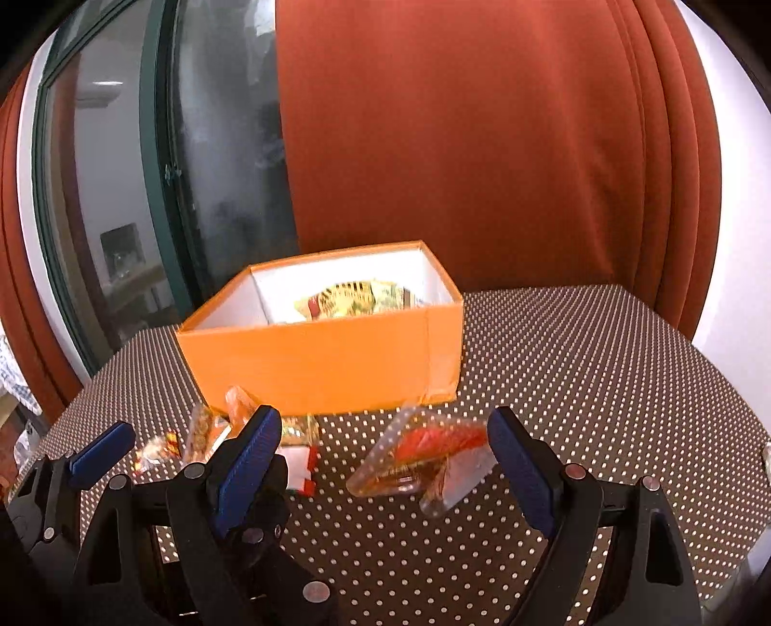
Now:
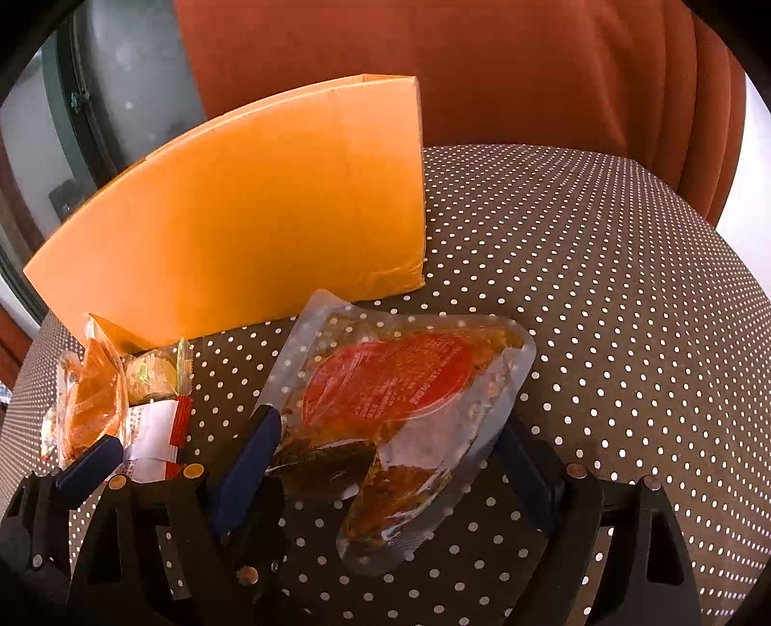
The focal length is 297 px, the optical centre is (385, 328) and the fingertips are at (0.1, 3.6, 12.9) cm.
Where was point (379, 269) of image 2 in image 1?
[434, 389]
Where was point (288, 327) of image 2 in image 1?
[380, 416]
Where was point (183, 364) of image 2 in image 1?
[313, 428]
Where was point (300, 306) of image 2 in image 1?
[387, 405]
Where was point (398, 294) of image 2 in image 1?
[441, 402]
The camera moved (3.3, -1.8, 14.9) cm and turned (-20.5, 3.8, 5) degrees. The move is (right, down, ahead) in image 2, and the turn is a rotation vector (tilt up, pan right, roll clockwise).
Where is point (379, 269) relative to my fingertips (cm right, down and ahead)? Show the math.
Match in image 1: (434, 389)
Lens distortion: small
Without the rotation = (434, 389) rotated by (20.5, -3.8, -5) degrees = (414, 278)
Disparity in x = 414 − 379 = 35 px
Pixels from centre = 414 − 385 = 29 px
Depth = (focal length × move right − pixels from centre × move ahead) / disparity = (297 × 3.3 − 29 × 14.9) / 35 = (980.1 − 432.1) / 35 = 548 / 35 = 15.7 cm
Right of the camera = (x − centre x) × depth / focal length = (379 − 385) × 15.7 / 297 = -0.3 cm
Down from the camera = (y − centre y) × depth / focal length = (269 − 328) × 15.7 / 297 = -3.1 cm
Offset = (right, down, depth) − fingertips = (-0.3, -3.1, 15.7) − (0.1, 3.6, 12.9) = (-0.4, -6.7, 2.8) cm
If I closed now, would that point be between the fingertips? no
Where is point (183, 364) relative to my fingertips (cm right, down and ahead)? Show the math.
Match in image 1: (313, 428)
Lens distortion: too large to triangulate
Estimated depth ≈ 15.3 cm
Right of the camera ≈ -12.5 cm
Down from the camera ≈ 2.3 cm
Offset = (right, down, depth) − fingertips = (-12.5, 2.3, 15.3) − (0.1, 3.6, 12.9) = (-12.6, -1.3, 2.4) cm
If I closed now, would that point be between the fingertips? no
